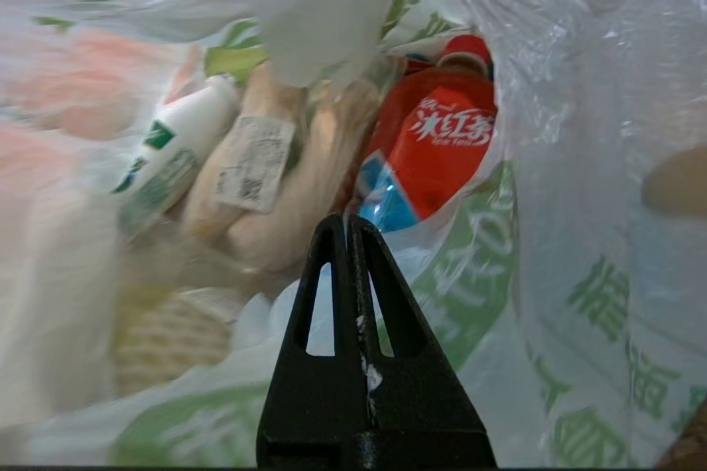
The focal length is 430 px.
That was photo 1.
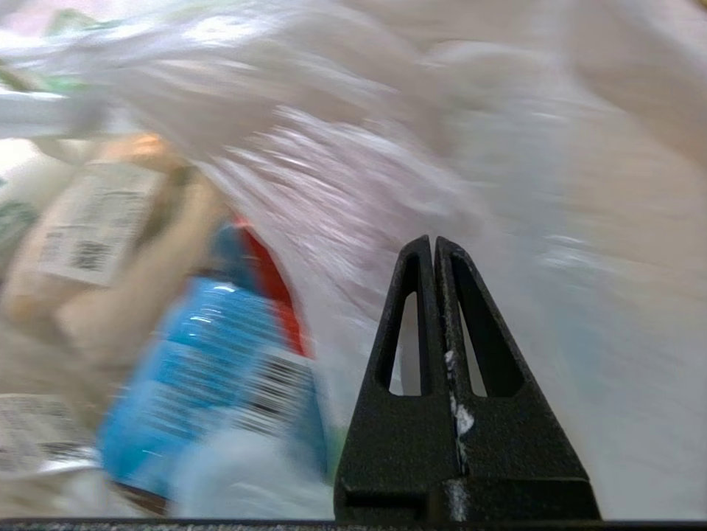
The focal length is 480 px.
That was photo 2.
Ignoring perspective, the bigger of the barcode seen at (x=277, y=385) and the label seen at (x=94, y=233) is the label.
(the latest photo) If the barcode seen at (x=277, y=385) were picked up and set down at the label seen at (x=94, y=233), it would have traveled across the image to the left.
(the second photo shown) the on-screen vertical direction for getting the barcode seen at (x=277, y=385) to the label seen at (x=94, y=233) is up
